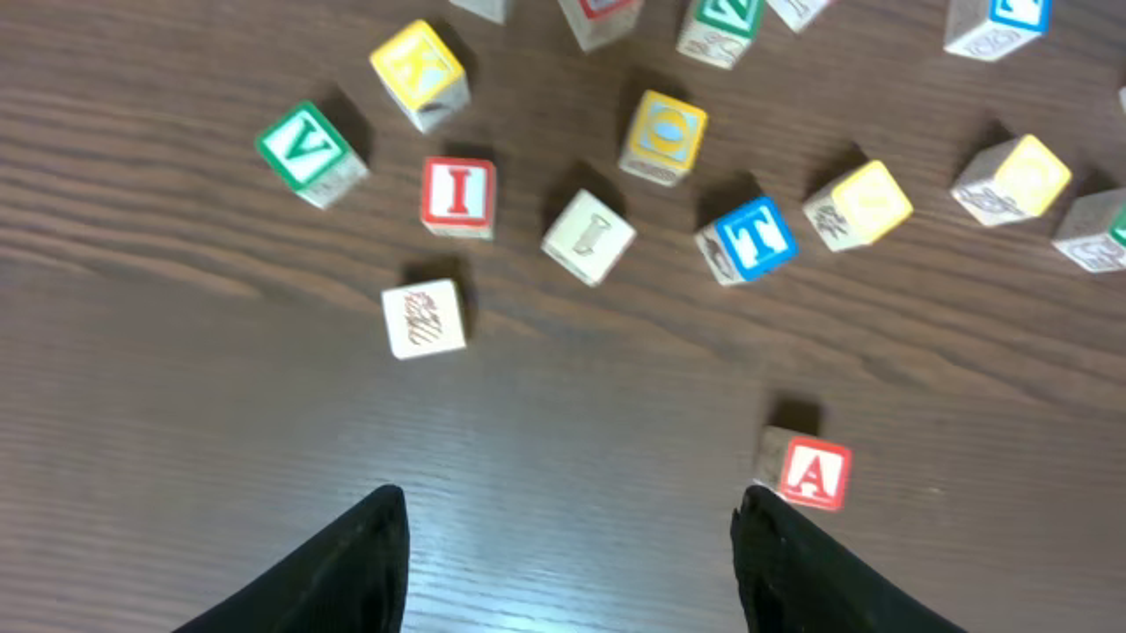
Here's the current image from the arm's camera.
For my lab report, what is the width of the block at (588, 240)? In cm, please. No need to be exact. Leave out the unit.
3
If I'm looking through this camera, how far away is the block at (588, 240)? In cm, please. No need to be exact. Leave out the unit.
25
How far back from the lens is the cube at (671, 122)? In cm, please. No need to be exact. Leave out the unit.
26
